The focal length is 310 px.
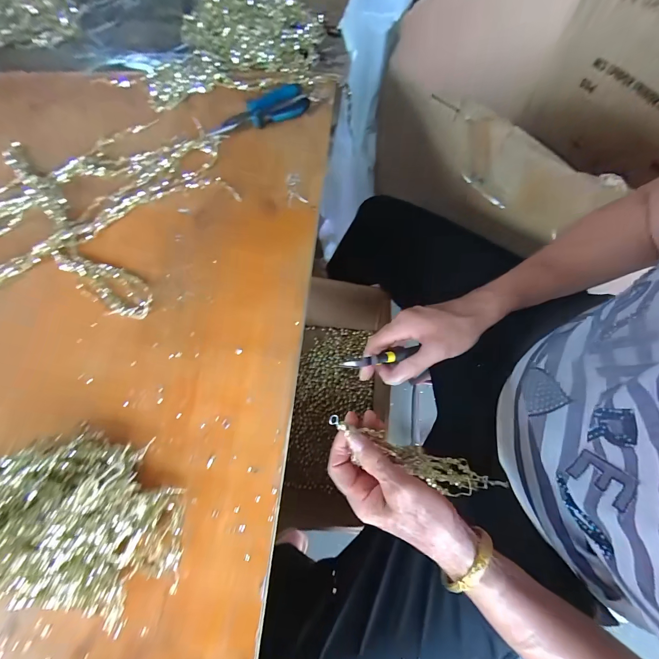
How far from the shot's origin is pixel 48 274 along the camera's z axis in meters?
0.402

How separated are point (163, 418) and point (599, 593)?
44.6 cm

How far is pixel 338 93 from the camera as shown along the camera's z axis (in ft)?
1.646

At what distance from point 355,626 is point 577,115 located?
1.220m

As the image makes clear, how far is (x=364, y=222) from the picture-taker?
23.14 inches

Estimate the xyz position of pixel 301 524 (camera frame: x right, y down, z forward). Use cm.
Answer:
(-5.1, 35.4, 56.3)

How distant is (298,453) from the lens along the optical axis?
0.851m

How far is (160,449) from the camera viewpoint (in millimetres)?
322

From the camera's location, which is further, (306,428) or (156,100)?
(306,428)

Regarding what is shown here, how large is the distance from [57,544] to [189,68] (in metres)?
0.622

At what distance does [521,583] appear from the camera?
250 mm

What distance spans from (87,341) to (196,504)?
9.12 inches

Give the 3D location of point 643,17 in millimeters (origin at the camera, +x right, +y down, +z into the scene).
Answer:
(646, -642, 640)

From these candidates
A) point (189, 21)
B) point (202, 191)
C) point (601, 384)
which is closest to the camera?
point (601, 384)

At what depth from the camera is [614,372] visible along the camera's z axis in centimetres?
24.9

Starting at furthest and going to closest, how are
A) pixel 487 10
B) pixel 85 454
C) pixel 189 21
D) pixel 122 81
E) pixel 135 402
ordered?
pixel 487 10 > pixel 189 21 > pixel 122 81 > pixel 135 402 > pixel 85 454

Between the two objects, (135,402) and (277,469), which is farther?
(135,402)

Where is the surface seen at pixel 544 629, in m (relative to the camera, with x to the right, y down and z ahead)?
(0.159, 0.221, 0.230)

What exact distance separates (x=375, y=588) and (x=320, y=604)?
0.084 meters

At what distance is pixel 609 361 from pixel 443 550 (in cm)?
20.1

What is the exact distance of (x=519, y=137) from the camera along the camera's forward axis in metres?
0.452

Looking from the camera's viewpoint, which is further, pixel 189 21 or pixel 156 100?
pixel 189 21

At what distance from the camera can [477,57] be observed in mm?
837
